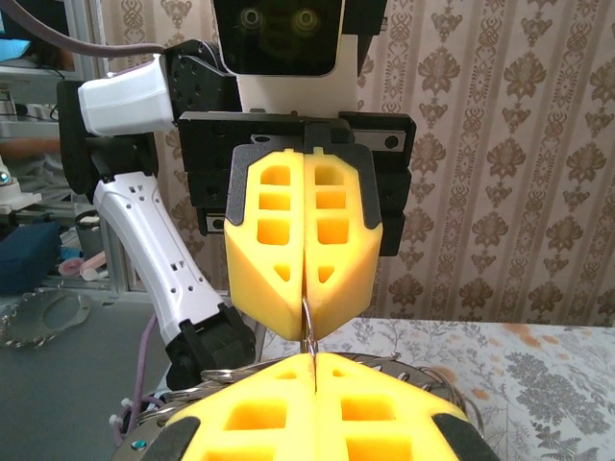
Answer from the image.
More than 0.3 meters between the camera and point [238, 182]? no
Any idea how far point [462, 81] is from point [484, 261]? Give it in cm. 33.9
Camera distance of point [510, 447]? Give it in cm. 44.2
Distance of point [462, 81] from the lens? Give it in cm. 61.3
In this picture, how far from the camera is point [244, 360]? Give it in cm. 40.1
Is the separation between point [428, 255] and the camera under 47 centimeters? no
